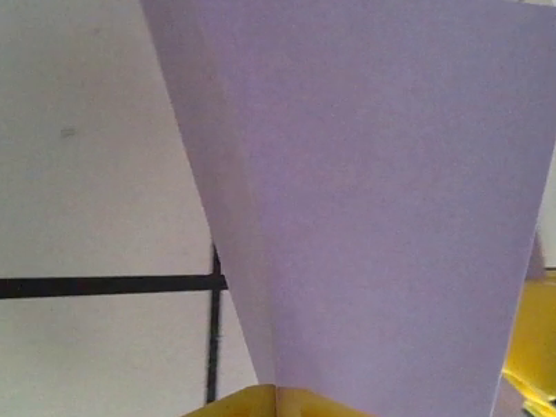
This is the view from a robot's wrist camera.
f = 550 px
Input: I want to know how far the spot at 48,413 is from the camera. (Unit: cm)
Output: 10.7 centimeters
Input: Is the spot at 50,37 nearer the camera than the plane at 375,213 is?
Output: yes
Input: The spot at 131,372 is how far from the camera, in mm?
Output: 121 millimeters
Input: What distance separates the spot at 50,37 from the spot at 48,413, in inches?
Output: 3.0 inches
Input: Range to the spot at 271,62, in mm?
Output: 129 millimeters
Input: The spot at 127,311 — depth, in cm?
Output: 12.0 centimeters
